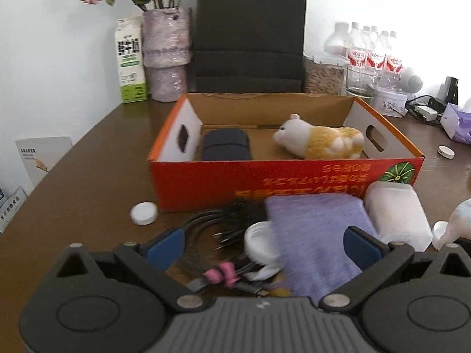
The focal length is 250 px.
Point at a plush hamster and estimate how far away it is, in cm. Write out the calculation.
Pixel: (308, 141)
Opposite edges: (277, 130), (361, 151)
Apparent span = √((361 − 277)² + (151 − 130)²) = 87 px
Actual span ≈ 13.2 cm
Depth = focal length × actual span ÷ apparent span = 250 × 13.2 ÷ 87 = 37.9 cm
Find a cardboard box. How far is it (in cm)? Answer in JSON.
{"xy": [187, 185], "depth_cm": 25.4}
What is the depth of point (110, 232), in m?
0.244
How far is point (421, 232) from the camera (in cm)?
21.3
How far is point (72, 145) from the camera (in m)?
0.775
